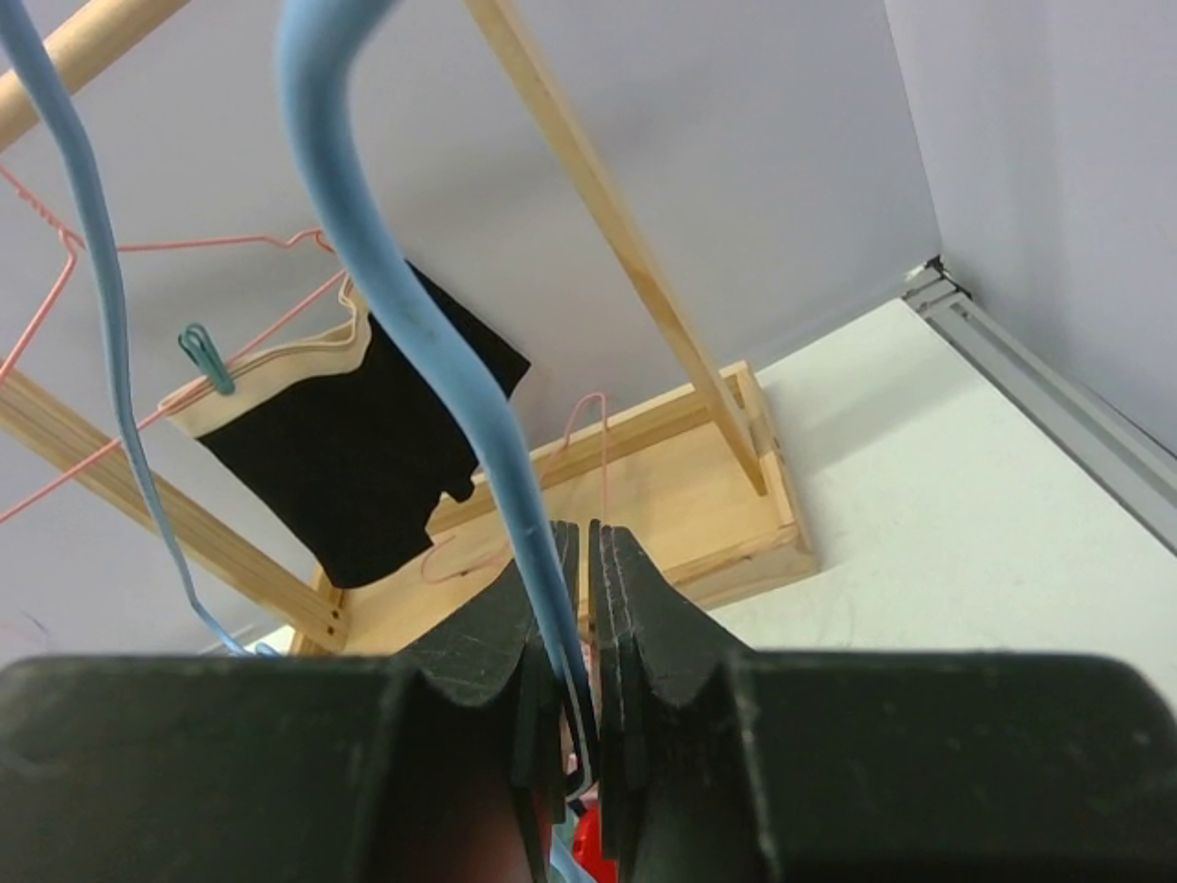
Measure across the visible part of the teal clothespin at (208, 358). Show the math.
Physical span ≈ 5.6 cm
Edges: (186, 328), (232, 390)
Span in the image = √((232 - 186)² + (390 - 328)²) = 77 px
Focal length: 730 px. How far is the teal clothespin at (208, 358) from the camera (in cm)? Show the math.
Distance = focal length · physical span / span in the image = 730 · 5.6 / 77 = 53.1 cm
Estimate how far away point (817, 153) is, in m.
0.688
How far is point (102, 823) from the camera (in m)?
0.028
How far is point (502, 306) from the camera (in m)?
0.735
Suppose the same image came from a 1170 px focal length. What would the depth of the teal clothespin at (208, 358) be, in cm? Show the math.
Distance = focal length · physical span / span in the image = 1170 · 5.6 / 77 = 85.1 cm
